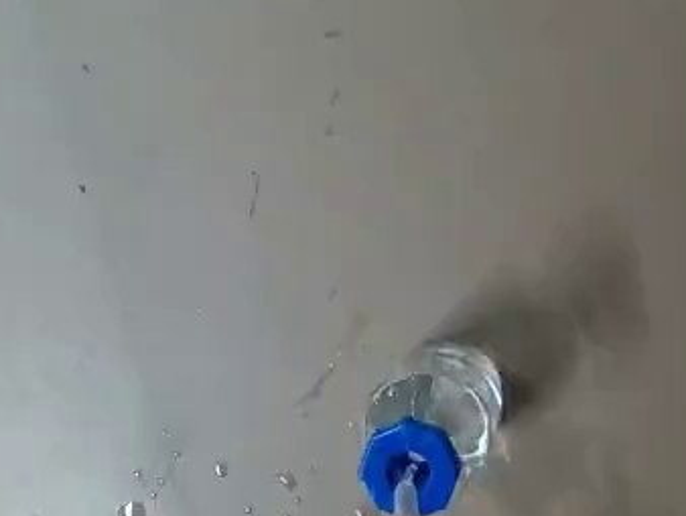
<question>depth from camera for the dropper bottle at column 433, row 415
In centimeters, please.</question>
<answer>28.8</answer>
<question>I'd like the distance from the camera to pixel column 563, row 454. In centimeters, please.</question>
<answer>36.4</answer>
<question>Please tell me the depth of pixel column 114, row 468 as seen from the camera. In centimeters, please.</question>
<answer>41.9</answer>
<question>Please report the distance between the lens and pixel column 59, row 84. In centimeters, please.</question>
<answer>40.4</answer>
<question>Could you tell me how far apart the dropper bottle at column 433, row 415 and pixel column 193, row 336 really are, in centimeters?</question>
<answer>15.7</answer>
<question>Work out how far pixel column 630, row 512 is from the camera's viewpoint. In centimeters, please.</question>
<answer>35.9</answer>
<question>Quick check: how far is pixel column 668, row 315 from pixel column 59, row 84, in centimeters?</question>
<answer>30.7</answer>
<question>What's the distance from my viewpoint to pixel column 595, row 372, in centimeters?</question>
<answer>35.6</answer>
